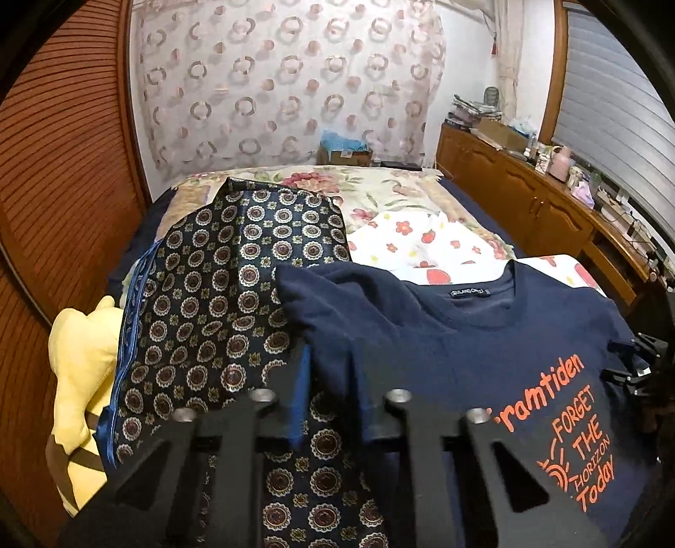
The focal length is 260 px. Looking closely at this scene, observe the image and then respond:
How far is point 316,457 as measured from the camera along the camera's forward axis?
3.92 inches

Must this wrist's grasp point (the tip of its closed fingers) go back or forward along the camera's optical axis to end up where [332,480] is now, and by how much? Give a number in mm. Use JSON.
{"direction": "back", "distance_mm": 38}

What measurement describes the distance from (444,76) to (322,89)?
983 millimetres

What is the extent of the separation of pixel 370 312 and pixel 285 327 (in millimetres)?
57

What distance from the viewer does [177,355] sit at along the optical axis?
13.6cm

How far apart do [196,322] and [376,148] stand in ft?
6.490

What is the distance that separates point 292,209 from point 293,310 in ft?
0.367

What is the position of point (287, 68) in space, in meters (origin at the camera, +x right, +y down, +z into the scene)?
(-0.286, -1.427, 1.267)

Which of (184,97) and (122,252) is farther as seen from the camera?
(184,97)

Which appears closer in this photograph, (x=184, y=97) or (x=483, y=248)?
(x=483, y=248)

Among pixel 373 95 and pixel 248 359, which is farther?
pixel 373 95

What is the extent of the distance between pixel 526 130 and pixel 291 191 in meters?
2.024

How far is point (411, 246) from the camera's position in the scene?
0.660 m

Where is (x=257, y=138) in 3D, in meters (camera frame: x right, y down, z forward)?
(-0.518, -1.021, 1.583)

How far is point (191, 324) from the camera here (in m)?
0.153

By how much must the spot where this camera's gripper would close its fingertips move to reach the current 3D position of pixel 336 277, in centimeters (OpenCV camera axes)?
(0.3, -3.9, 3.7)

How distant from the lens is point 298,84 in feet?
4.480

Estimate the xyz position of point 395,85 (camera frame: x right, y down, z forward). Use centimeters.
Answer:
(46.1, -143.1, 144.1)

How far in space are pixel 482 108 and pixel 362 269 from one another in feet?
6.773

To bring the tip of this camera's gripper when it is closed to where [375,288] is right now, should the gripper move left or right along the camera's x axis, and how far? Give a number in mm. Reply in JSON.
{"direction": "right", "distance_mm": 31}

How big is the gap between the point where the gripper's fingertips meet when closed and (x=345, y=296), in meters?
0.037

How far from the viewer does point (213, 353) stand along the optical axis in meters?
0.127

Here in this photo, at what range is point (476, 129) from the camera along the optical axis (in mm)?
1418

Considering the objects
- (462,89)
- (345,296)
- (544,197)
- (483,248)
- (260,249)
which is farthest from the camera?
(462,89)

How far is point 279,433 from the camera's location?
0.213 feet

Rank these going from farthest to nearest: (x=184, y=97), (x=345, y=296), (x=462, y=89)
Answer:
(x=462, y=89), (x=184, y=97), (x=345, y=296)

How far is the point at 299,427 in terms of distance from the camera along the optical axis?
6.9 centimetres
